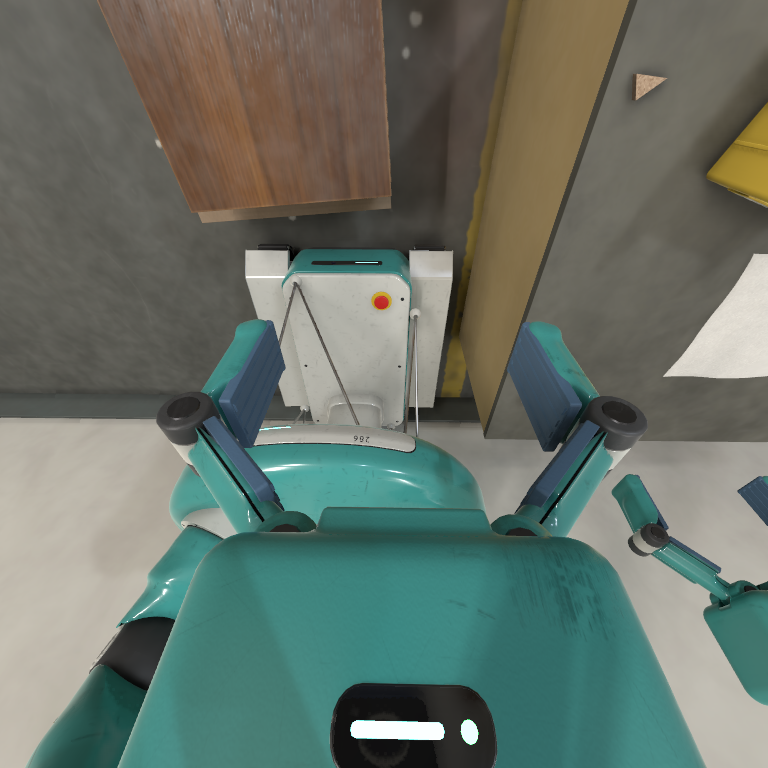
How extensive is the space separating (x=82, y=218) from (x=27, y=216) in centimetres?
14.1

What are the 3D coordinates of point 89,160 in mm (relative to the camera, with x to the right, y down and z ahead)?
(-685, -520, 758)

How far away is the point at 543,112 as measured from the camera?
19.61 inches

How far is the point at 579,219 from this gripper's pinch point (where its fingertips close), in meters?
0.452

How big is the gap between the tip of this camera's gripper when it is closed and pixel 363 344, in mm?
714

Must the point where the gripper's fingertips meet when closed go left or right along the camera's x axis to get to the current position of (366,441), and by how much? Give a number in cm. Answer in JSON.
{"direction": "left", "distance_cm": 2.9}

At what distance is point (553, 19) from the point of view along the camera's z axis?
470mm

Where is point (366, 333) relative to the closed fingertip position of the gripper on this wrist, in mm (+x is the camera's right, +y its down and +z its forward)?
(-49, -110, 683)

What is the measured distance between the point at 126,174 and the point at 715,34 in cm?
105.7

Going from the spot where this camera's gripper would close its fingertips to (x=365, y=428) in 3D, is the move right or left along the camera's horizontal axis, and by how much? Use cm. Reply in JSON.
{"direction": "left", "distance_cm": 3.2}

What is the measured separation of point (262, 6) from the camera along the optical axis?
41.8 centimetres

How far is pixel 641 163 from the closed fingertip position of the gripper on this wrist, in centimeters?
47.7

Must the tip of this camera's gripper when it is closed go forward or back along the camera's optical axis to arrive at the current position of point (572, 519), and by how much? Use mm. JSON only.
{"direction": "back", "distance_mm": 57}

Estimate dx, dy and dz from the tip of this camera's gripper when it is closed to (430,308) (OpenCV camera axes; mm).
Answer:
(115, -178, 703)

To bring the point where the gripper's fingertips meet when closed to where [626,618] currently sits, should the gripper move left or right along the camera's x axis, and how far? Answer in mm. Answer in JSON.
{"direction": "right", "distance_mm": 29}

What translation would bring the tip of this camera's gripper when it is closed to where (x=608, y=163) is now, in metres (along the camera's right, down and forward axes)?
(0.269, -0.253, 0.262)

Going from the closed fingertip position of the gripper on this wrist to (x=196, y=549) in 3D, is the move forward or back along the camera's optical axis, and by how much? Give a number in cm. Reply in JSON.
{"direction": "forward", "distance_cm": 29.8}

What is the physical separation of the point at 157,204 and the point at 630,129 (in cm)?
97.6

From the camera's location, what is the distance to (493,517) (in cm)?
94.8

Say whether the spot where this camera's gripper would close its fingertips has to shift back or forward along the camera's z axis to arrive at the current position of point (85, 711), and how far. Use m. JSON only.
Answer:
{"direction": "forward", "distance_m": 0.161}
